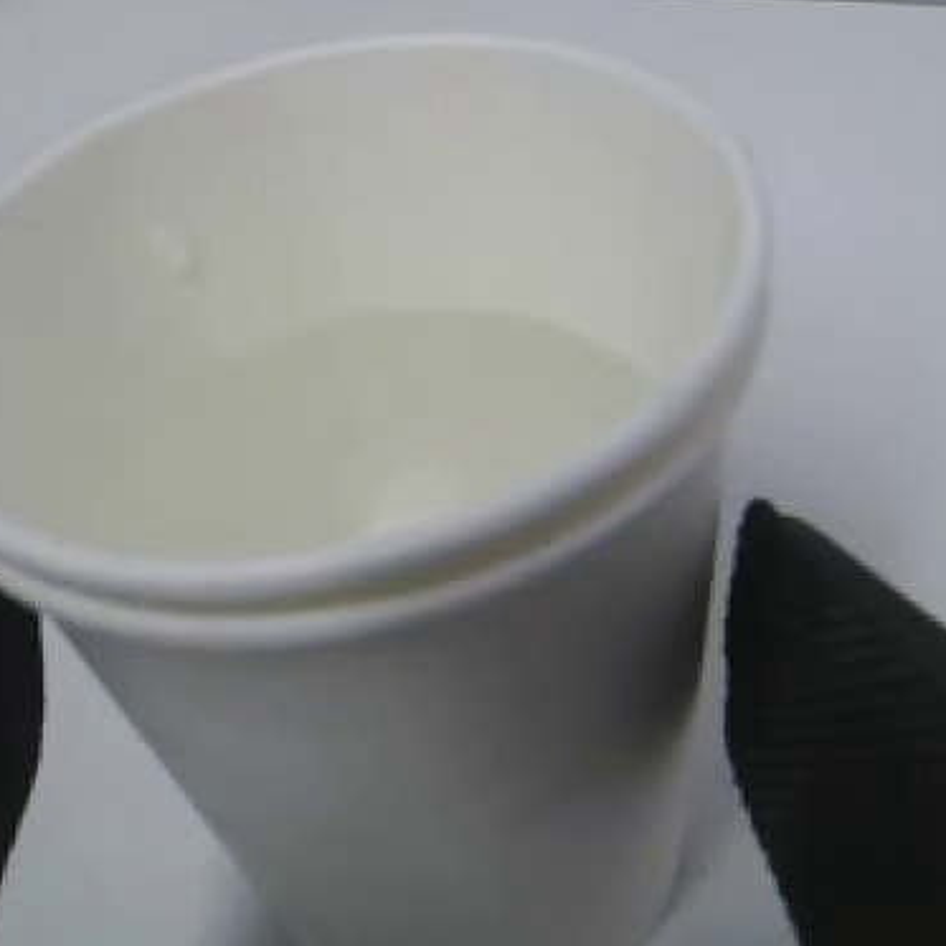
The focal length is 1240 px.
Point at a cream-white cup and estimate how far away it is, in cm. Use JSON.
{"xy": [424, 721], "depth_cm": 9.3}
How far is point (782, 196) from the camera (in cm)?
25.0
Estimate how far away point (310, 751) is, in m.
0.094
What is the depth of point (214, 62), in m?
0.353
